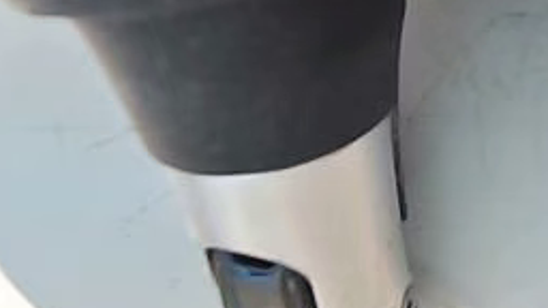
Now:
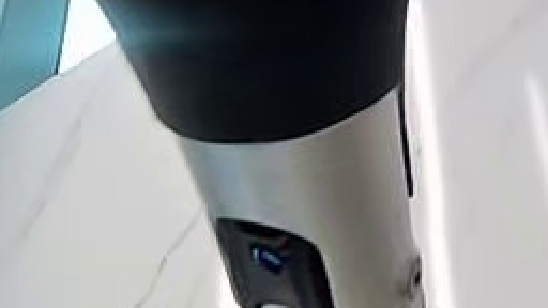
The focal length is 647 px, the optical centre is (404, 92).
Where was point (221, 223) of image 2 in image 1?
on the gripper
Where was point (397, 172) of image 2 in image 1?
on the gripper
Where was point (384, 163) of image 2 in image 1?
on the gripper
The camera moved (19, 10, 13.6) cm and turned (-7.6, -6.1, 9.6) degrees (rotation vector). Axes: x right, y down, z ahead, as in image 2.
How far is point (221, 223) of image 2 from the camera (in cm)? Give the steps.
Match in image 1: it moves with the camera, so can't triangulate
Depth by eye: about 6.8 cm
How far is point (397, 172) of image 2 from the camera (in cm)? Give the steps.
Match in image 1: it moves with the camera, so can't triangulate
Depth by eye: about 7.7 cm
